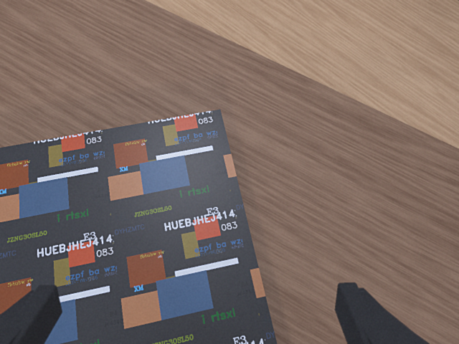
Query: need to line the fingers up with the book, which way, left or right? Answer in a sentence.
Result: Measured against the claw, the book lies left.
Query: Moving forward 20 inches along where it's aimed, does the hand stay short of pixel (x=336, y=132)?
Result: no
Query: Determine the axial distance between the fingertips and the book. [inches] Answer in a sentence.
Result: For the fingertips to be even with the book, the arm must advance 4.0 inches.
